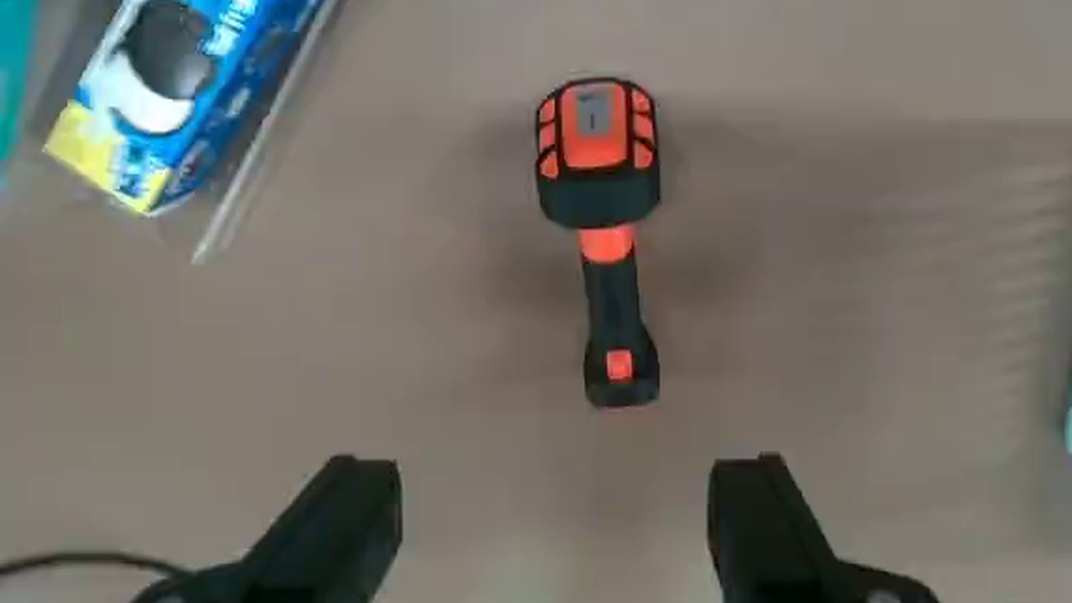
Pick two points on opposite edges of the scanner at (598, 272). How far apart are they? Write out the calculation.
Physical span ~ 20.1 cm
Opposite edges: (598, 77), (598, 407)
Apparent span = 407 - 77 = 330 px
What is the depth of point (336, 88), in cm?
45.5
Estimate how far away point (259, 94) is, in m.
0.420
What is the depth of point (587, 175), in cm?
38.8
